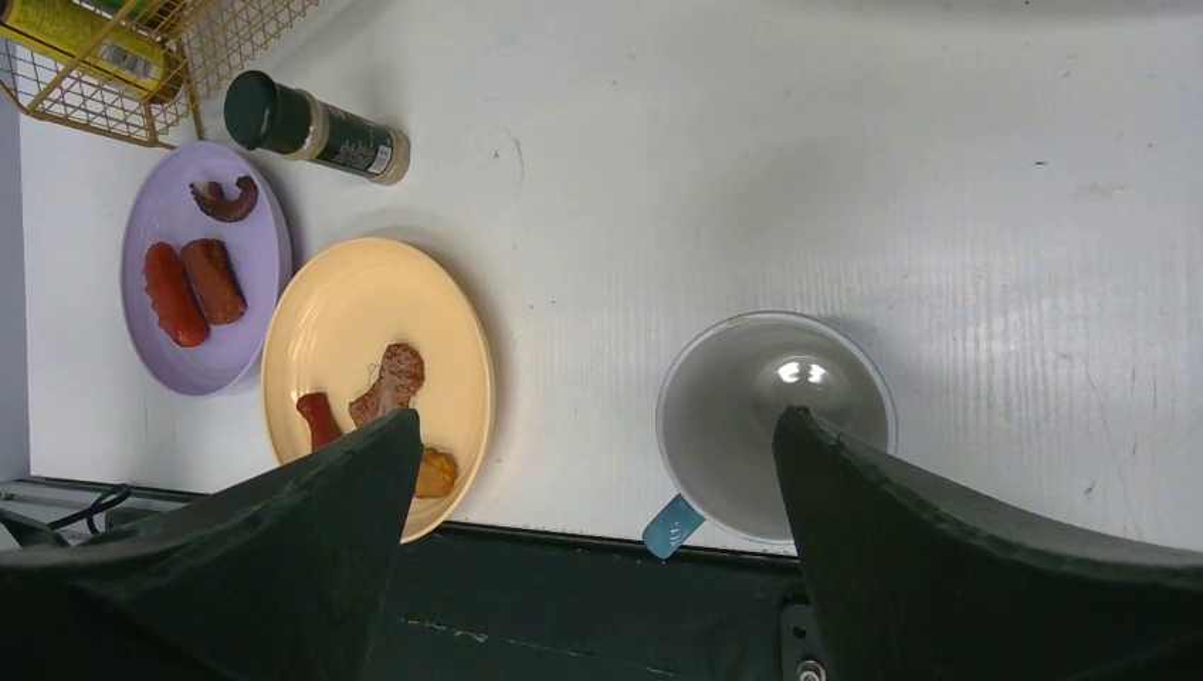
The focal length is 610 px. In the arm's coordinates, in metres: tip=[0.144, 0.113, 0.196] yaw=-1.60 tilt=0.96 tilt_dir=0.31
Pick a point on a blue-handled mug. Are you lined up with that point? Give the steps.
Blue-handled mug: pixel (771, 361)
Going straight down, the gripper lands at: (732, 386)
Error right in the picture ≈ 0.012 m
Error up in the picture ≈ 0.011 m
Picture right, in the arm's axes = (cos(yaw), sin(yaw)) = (cos(-1.60), sin(-1.60)) = (-0.029, -1.000)
Picture up, in the arm's axes = (-sin(yaw), cos(yaw)) = (1.000, -0.029)
Move = error right · picture right + error up · picture up = 0.012 · (-0.029, -1.000) + 0.011 · (1.000, -0.029) = (0.011, -0.012) m
New position = tip + move = (0.144, 0.113) + (0.011, -0.012) = (0.155, 0.101) m
Length of the move = √(0.011² + (-0.012)²) = 0.016 m
Lined up (within 0.02 m)? 0.016 < 0.02, so yes
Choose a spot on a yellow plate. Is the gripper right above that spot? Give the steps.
Yellow plate: pixel (373, 297)
Going straight down, the gripper lands at: (732, 386)
Error right in the picture ≈ -0.255 m
Error up in the picture ≈ 0.053 m
Picture right, in the arm's axes = (cos(yaw), sin(yaw)) = (cos(-1.60), sin(-1.60)) = (-0.029, -1.000)
Picture up, in the arm's axes = (-sin(yaw), cos(yaw)) = (1.000, -0.029)
Move = error right · picture right + error up · picture up = -0.255 · (-0.029, -1.000) + 0.053 · (1.000, -0.029) = (0.060, 0.253) m
New position = tip + move = (0.144, 0.113) + (0.060, 0.253) = (0.204, 0.366) m
Length of the move = √(0.060² + 0.253²) = 0.260 m
Lined up (within 0.02 m)? 0.260 ≥ 0.02, so no
